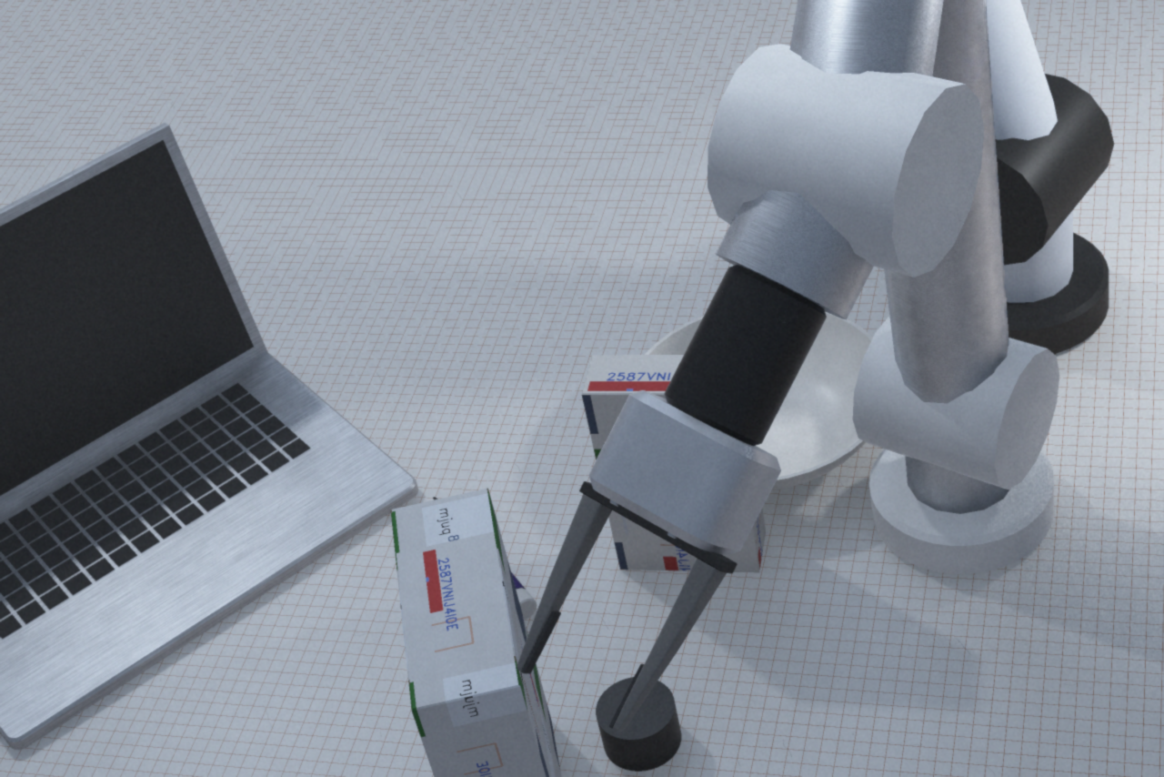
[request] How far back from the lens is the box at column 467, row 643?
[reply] Around 1.06 m.
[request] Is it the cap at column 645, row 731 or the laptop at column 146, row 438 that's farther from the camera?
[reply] The laptop, I'd say.
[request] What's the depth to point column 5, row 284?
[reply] Looks like 1.47 m.
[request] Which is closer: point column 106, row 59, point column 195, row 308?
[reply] It looks like point column 195, row 308 is nearer.
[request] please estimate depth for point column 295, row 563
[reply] 1.42 m or so.
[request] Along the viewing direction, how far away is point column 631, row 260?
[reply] I'd estimate 1.64 m.
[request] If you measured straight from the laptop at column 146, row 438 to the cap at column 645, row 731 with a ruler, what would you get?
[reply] Straight line: 0.52 m.
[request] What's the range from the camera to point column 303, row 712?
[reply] 1.33 m.
